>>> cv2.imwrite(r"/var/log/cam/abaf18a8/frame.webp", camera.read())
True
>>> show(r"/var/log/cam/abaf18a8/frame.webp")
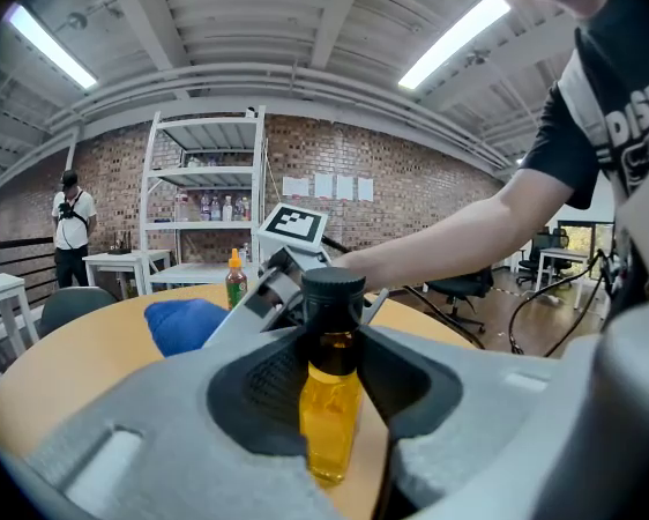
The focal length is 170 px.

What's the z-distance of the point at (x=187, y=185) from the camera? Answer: Approx. 152 cm.
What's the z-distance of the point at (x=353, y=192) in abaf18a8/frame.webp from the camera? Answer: Approx. 208 cm.
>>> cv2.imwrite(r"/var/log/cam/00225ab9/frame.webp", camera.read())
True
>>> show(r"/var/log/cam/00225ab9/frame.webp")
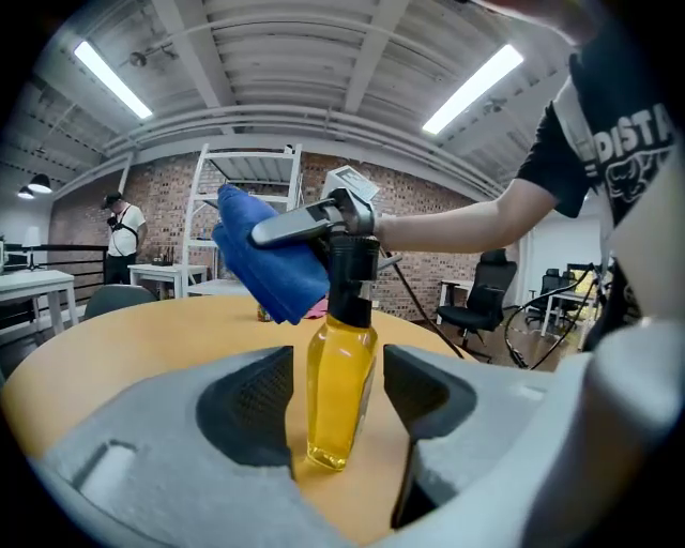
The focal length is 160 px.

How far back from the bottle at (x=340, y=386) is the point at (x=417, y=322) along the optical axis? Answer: Approx. 237 cm.
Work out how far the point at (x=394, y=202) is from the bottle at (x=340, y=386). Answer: Approx. 249 cm.
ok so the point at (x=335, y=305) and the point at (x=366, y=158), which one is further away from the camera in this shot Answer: The point at (x=366, y=158).
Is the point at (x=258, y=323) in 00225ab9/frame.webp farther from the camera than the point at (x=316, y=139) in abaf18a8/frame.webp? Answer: No.
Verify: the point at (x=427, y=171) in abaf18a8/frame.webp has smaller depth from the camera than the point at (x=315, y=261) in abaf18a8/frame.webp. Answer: No.
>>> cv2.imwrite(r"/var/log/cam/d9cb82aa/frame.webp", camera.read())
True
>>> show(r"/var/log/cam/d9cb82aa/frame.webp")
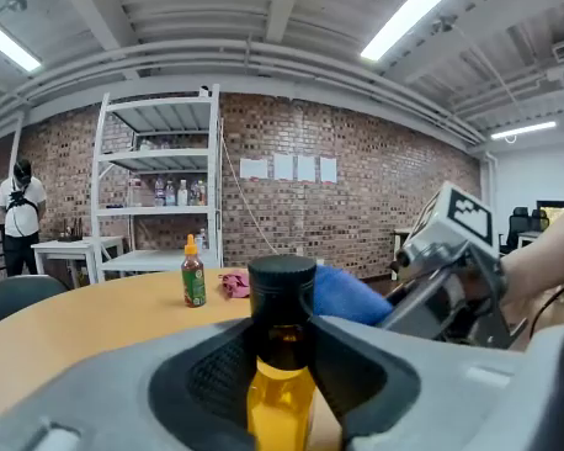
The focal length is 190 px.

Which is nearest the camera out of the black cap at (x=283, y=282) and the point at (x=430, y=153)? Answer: The black cap at (x=283, y=282).
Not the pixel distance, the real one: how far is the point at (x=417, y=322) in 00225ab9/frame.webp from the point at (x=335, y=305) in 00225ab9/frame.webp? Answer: Approx. 280 cm.
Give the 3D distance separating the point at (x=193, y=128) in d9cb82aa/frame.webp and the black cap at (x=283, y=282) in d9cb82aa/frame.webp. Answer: Approx. 217 cm.
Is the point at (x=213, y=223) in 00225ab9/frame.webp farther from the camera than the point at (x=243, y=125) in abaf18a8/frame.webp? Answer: Yes.
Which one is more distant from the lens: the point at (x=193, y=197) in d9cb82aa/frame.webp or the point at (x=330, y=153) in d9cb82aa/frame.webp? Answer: The point at (x=330, y=153) in d9cb82aa/frame.webp.
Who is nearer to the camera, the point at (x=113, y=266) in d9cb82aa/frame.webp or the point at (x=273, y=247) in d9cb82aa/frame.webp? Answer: The point at (x=113, y=266) in d9cb82aa/frame.webp.
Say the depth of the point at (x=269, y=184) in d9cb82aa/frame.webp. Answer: Approx. 202 cm.
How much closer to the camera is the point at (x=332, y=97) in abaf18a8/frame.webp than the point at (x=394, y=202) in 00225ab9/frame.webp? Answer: 67 cm.
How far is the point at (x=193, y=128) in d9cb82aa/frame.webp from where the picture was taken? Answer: Approx. 174 cm.
